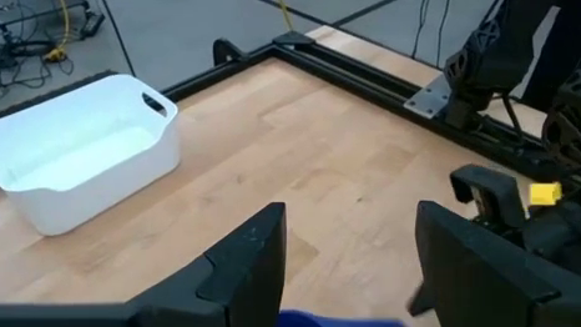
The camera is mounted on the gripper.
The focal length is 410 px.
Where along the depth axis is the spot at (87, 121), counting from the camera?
53.8 cm.
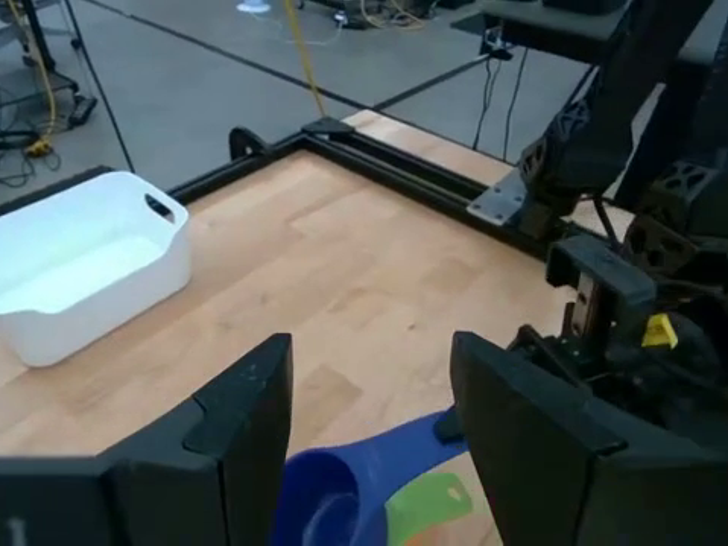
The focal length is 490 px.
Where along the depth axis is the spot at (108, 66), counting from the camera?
313.3 cm.
